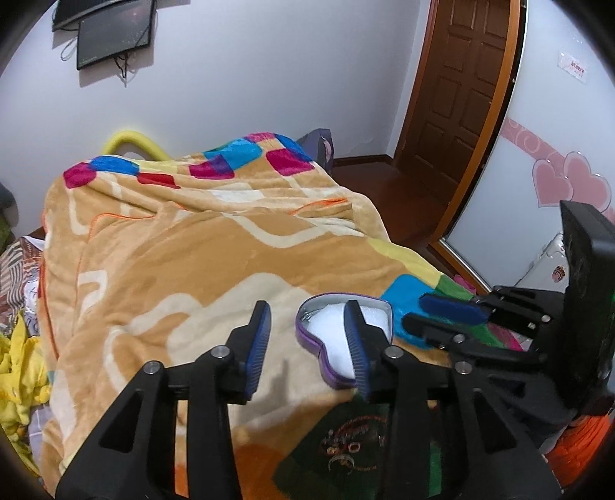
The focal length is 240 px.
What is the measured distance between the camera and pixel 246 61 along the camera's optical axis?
0.942 metres

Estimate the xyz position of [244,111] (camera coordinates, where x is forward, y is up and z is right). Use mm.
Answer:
(1158, 779, -362)

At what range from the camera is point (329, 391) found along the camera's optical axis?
0.185 meters

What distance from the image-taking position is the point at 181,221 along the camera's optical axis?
29.1 cm

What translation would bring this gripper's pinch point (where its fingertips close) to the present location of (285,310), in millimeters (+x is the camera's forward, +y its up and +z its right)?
(125, -35, -25)

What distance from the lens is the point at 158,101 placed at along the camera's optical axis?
33.35 inches

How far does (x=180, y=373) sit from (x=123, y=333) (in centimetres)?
20.1

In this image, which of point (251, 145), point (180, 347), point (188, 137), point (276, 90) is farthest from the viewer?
point (276, 90)

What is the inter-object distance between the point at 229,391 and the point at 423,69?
217.3cm

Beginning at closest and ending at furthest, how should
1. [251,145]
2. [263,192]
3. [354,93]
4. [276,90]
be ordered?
1. [263,192]
2. [251,145]
3. [276,90]
4. [354,93]

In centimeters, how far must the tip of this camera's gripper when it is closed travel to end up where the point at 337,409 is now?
12.1

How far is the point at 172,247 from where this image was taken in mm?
260

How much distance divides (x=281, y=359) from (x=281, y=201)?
0.373 metres

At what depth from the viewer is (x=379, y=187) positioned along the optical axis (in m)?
1.712

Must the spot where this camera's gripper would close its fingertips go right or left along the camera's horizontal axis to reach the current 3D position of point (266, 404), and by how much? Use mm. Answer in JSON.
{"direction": "left", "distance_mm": 36}

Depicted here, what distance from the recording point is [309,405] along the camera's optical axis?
172mm

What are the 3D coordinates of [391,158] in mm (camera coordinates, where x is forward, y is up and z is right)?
(2030, 850, 794)

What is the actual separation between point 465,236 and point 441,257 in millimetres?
191

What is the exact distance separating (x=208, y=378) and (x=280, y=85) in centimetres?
147.4

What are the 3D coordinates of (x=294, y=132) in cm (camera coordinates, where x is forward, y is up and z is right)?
(143.6, 76.2, -9.1)

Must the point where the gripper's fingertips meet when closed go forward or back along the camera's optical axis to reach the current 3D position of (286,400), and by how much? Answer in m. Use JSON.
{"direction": "forward", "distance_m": 0.048}

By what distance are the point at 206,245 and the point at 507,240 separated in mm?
1205

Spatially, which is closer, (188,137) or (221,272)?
(221,272)

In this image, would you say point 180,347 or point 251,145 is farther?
point 251,145

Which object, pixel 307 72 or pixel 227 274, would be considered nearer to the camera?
pixel 227 274

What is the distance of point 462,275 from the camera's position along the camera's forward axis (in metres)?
1.088

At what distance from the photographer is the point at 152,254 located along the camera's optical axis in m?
0.248
